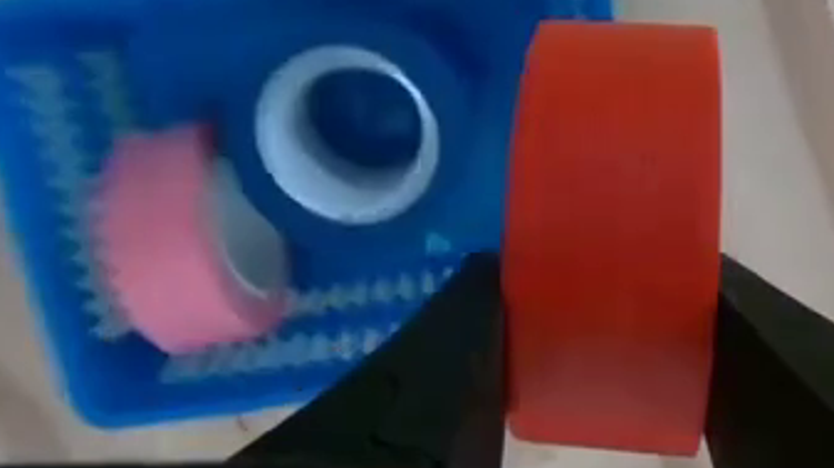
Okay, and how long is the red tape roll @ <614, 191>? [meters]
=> 0.052
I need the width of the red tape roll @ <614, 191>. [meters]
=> 0.023
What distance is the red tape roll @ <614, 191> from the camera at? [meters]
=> 0.089
